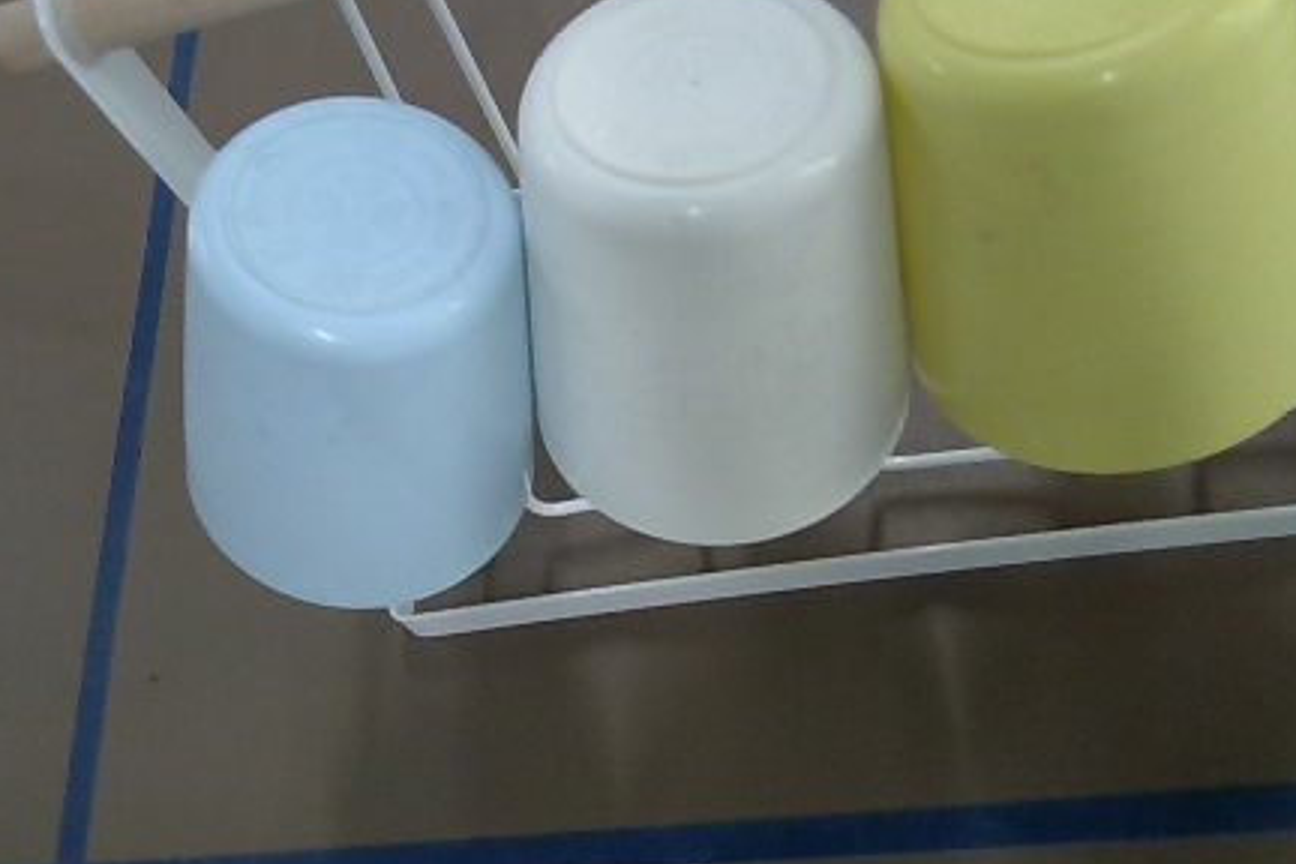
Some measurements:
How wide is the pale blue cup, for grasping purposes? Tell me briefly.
I'd say 2.4 inches.
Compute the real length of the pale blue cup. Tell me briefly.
I make the pale blue cup about 3.9 inches.
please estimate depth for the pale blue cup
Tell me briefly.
9.2 inches.
